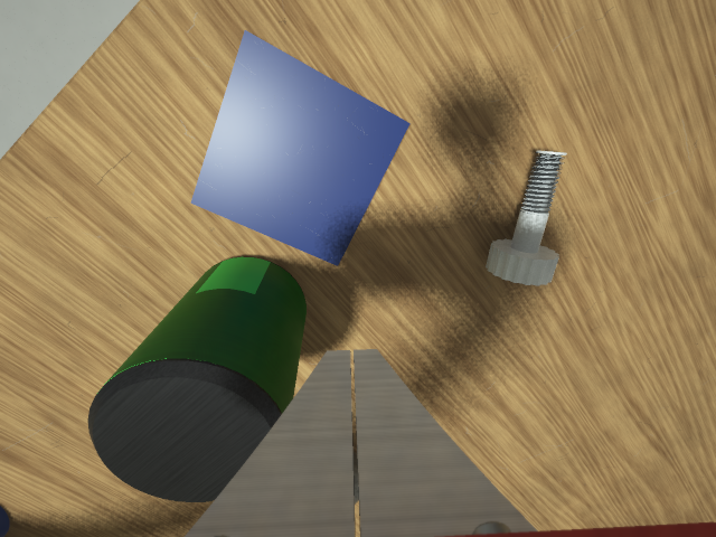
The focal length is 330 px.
### The tile seen at x=294, y=152 and the can seen at x=204, y=383: which is further from the camera?
The tile

### Check whether the distance from the camera to the spot at x=31, y=420 is below 390 mm.
Yes

### the camera and the spot at x=281, y=168 more than 110 mm apart?
Yes

### Which of these is closer to the viewer: the bolt seen at x=530, y=229 or the spot at x=72, y=40?
The bolt seen at x=530, y=229

### Estimate how far the can seen at x=204, y=383 lies from the tile seen at x=294, y=152 in the physical scene.
130 mm

